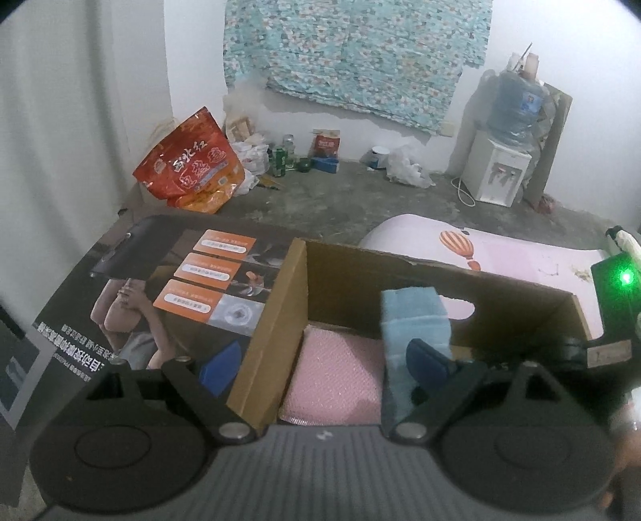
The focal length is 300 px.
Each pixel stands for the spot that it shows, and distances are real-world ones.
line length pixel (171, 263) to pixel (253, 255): 140 mm.
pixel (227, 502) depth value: 39 mm.
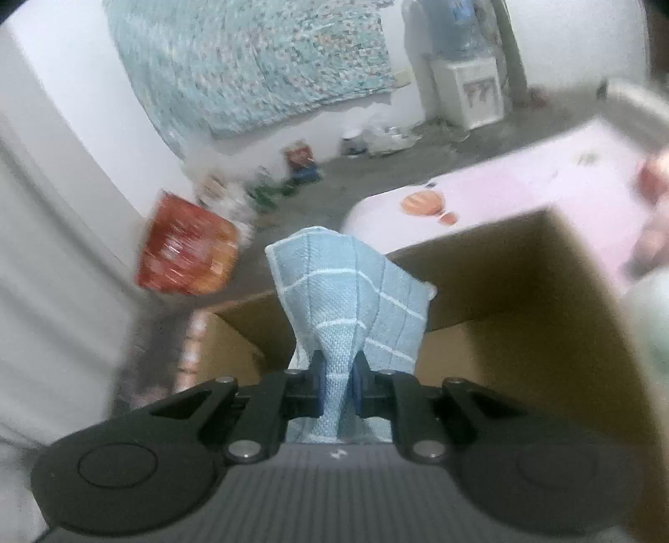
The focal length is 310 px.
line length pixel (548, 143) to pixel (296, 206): 1196 mm.
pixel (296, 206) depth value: 1451 mm.
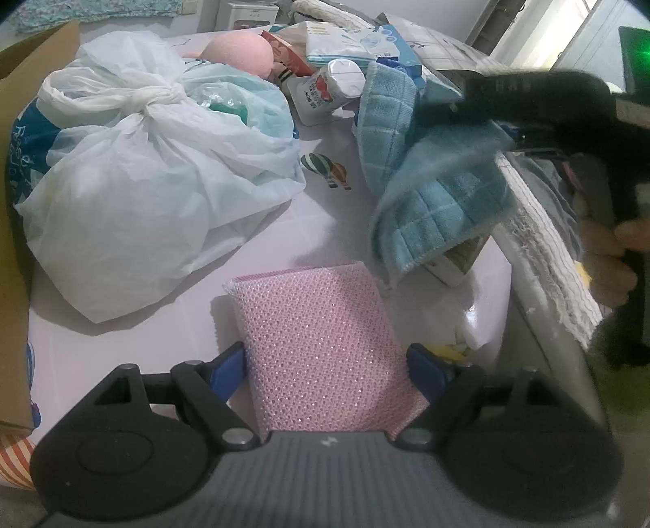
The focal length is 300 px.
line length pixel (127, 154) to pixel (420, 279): 211 mm.
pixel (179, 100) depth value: 133 mm.
